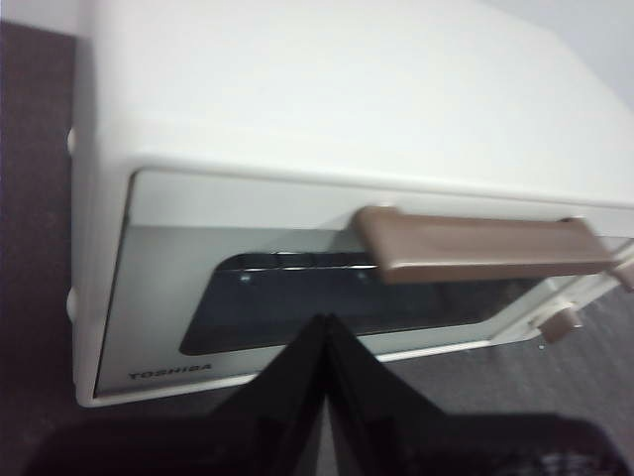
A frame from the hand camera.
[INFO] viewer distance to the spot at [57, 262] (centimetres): 30.7
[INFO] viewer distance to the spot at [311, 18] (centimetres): 20.7
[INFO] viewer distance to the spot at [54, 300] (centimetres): 29.1
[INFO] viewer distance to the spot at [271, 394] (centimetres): 8.6
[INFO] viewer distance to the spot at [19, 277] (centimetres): 29.1
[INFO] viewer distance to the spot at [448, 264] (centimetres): 15.6
